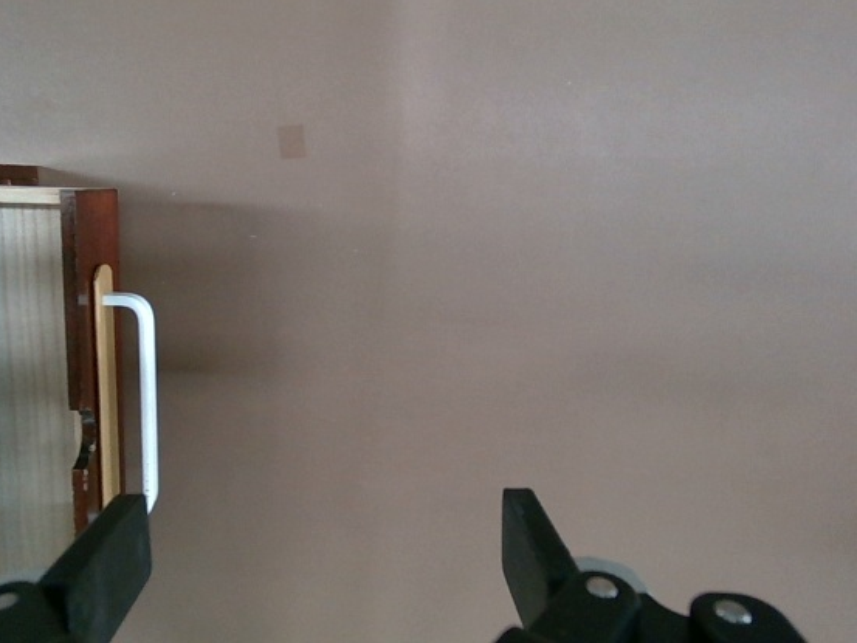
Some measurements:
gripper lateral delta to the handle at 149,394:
Left 14.1 cm.
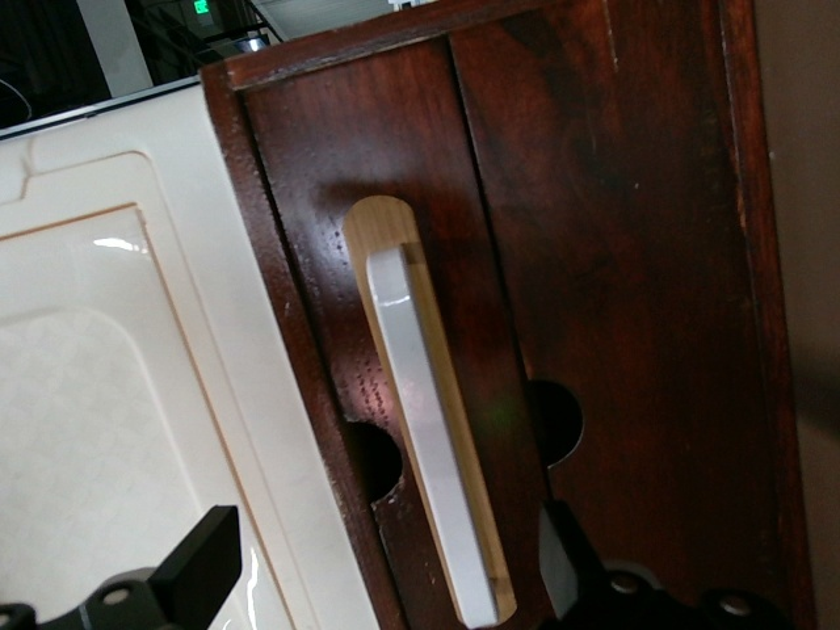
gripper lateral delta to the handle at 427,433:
Right 1.3 cm.
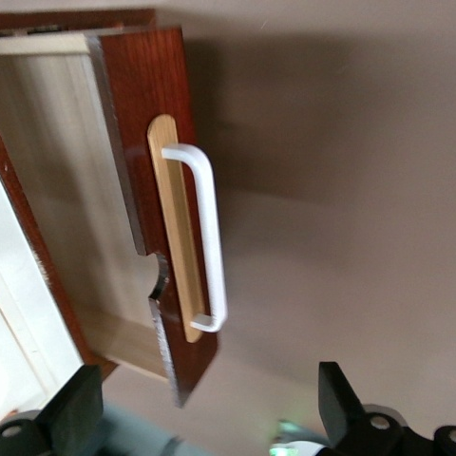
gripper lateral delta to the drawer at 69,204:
Left 15.1 cm.
